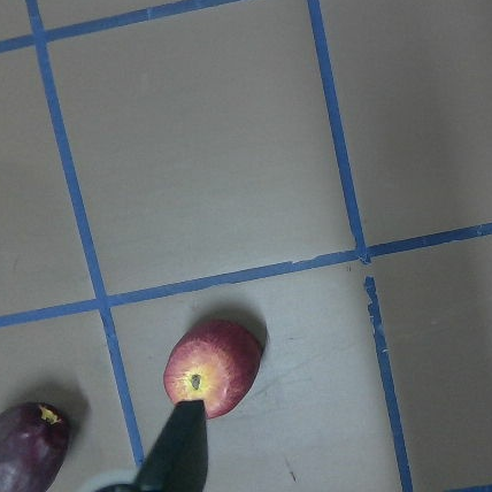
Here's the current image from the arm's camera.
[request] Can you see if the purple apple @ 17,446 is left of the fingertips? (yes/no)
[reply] Yes
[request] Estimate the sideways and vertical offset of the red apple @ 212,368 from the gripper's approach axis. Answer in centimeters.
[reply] Move the gripper 10.2 cm left and 8.9 cm down.
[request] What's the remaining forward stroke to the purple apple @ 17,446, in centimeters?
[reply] That'd be 25.8 cm.
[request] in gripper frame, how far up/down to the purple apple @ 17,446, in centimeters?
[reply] Shift 16.1 cm down.
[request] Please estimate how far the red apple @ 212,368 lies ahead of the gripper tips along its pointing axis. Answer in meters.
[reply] 0.250 m more.
